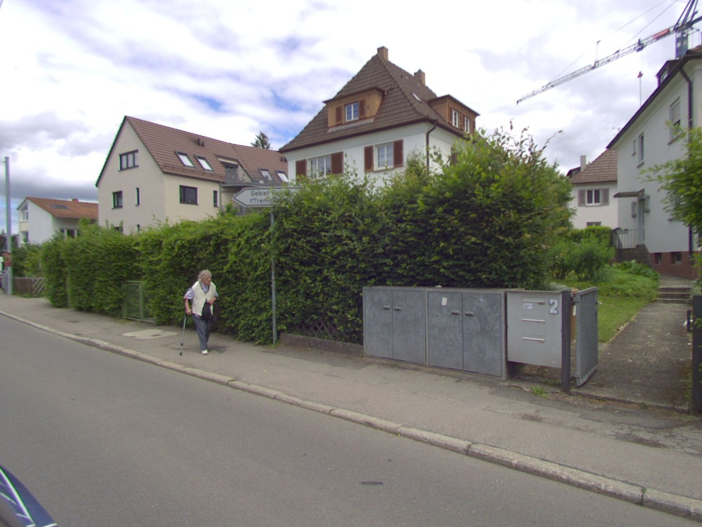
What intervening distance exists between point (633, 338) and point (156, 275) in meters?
11.0

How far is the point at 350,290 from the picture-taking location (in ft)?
24.6

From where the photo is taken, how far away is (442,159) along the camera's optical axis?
7.05m

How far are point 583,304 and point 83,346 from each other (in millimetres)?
9944

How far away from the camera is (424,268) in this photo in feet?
22.7

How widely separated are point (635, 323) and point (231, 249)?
845 centimetres

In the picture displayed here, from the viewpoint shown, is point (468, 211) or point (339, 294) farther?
point (339, 294)

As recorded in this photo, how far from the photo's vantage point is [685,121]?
172 inches

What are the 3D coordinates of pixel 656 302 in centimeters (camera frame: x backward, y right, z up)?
(-1215, 845, -106)

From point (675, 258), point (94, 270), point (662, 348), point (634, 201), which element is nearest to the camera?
point (662, 348)

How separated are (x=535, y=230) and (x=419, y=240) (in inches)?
67.8

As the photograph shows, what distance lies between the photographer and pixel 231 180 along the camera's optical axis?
124ft

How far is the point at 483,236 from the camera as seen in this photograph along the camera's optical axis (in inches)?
245

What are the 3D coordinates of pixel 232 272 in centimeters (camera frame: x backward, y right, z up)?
(-940, -243, -17)

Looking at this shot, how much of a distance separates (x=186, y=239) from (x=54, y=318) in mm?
9036

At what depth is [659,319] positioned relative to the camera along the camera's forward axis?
971cm

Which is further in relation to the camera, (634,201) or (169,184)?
(169,184)

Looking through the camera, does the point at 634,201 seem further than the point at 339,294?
Yes

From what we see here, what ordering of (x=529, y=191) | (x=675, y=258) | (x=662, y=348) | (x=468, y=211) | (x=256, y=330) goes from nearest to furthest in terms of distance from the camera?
(x=529, y=191), (x=468, y=211), (x=662, y=348), (x=256, y=330), (x=675, y=258)

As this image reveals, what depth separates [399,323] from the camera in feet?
21.7

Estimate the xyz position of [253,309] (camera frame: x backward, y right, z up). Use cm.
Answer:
(-887, -188, -87)

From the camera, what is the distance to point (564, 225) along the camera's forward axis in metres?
6.32

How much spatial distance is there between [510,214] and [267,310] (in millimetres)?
4996
